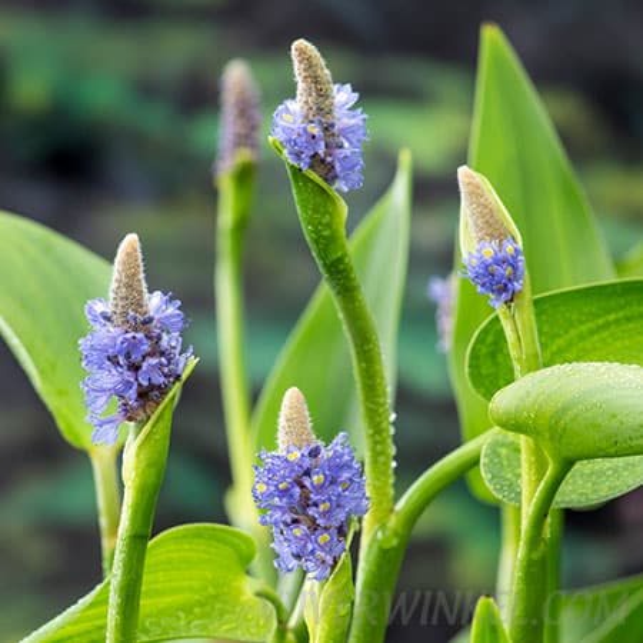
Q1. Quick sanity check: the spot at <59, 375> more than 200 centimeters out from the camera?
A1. no

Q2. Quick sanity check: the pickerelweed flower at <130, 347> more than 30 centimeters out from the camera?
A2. yes

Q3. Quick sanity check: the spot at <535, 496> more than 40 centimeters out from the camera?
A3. yes

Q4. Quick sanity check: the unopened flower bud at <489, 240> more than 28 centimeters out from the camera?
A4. yes

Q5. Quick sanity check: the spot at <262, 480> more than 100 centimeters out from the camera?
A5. no

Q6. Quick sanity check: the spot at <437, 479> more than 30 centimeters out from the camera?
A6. yes

